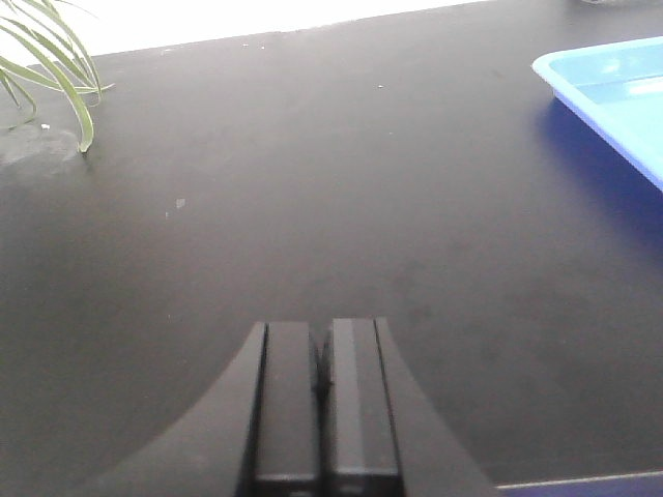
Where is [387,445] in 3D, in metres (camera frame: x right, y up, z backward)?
(0.010, -0.034, -0.081)

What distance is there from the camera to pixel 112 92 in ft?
2.165

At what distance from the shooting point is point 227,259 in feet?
1.147

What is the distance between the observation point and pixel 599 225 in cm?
32.5

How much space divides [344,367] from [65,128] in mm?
581

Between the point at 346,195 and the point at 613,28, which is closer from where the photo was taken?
the point at 346,195

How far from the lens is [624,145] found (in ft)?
1.148

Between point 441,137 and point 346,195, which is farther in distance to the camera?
point 441,137

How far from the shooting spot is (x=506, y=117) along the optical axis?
45.9 centimetres

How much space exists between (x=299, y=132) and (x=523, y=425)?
34.3 centimetres

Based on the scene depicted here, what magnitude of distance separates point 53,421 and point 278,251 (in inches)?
6.32

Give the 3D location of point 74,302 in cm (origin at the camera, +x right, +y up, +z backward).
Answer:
(-16.0, -4.9, -33.3)

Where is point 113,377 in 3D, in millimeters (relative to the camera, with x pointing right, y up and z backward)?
(-112, -81, -278)

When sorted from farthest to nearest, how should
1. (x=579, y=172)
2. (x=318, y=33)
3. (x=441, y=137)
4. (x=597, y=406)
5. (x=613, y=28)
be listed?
(x=318, y=33), (x=613, y=28), (x=441, y=137), (x=579, y=172), (x=597, y=406)

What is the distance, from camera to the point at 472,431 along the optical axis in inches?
8.86

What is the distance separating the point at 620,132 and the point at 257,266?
0.270 m

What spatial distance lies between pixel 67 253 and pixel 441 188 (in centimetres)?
28.2

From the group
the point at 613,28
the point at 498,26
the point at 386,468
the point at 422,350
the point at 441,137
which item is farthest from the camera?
the point at 498,26

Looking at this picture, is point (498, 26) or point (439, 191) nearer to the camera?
point (439, 191)

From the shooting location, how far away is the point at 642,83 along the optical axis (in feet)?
1.583

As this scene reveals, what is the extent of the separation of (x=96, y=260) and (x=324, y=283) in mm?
172

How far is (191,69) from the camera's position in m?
0.695

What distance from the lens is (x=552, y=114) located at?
1.479 feet
